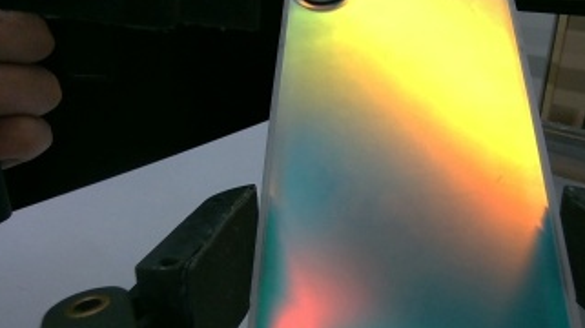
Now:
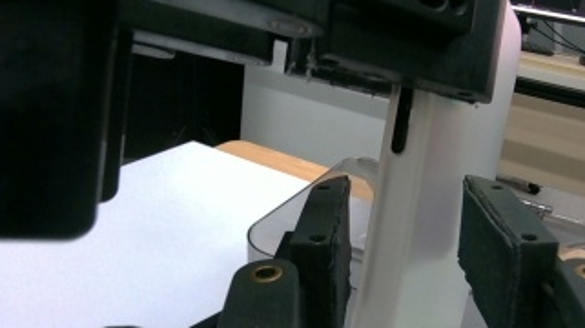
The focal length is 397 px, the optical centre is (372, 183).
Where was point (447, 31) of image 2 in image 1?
moved
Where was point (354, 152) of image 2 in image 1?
hidden
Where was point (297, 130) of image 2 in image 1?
hidden
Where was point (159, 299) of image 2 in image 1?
hidden
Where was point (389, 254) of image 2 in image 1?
[296, 117]
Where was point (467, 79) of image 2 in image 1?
moved
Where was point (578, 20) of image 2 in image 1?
out of view
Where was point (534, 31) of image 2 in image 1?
out of view
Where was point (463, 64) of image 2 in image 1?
moved
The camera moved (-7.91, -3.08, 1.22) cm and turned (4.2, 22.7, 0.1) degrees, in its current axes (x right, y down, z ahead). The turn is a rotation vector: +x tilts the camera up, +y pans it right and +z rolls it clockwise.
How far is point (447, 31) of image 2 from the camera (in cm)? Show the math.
Match in image 1: it moved, so can't triangulate
Estimated depth ≈ 7.0 cm
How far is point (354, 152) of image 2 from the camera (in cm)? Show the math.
Match in image 1: hidden, so can't triangulate
Estimated depth ≈ 162.8 cm
